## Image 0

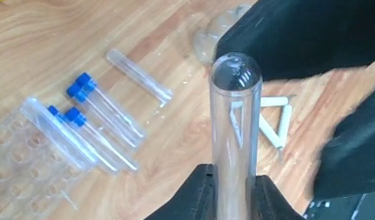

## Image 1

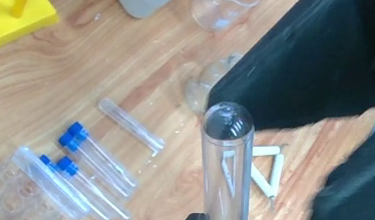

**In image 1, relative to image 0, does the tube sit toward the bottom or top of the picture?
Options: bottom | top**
bottom

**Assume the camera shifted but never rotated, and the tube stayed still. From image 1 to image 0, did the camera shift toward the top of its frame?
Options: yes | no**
no

